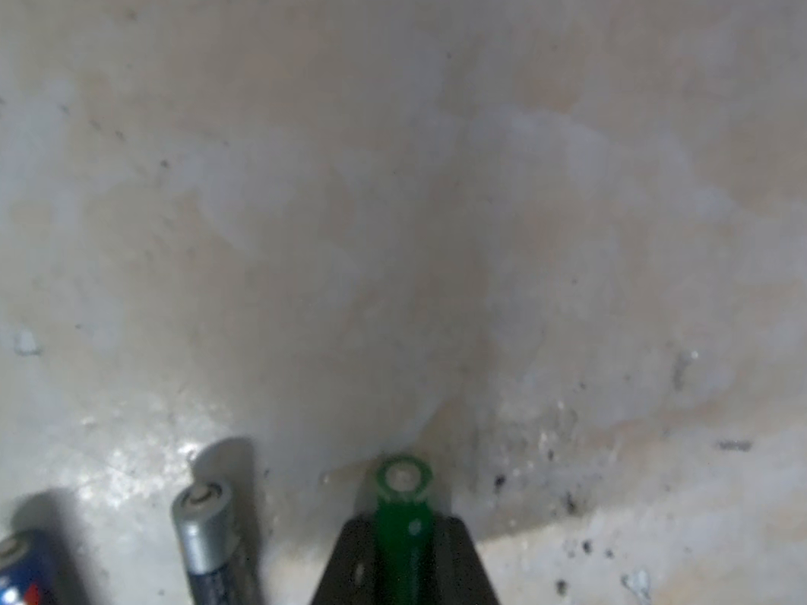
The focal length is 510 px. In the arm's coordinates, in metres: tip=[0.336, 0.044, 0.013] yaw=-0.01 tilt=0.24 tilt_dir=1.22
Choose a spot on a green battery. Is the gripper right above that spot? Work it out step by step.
Green battery: at (400, 495)
Spot straight below the gripper: (405, 555)
Gap right in the picture ≈ -0.002 m
Gap up in the picture ≈ 0.016 m
Picture right, in the arm's axes = (cos(yaw), sin(yaw)) = (cos(-0.01), sin(-0.01)) = (1.000, -0.010)
Picture up, in the arm's axes = (-sin(yaw), cos(yaw)) = (0.010, 1.000)
Move = gap right * picture right + gap up * picture up = -0.002 * (1.000, -0.010) + 0.016 * (0.010, 1.000) = (-0.002, 0.016) m
Goal = tip + move = (0.336, 0.044) + (-0.002, 0.016) = (0.334, 0.060) m
Distance to move = sqrt((-0.002)^2 + 0.016^2) = 0.016 m
Lined up (within 0.02 m)? 0.016 < 0.02, so yes
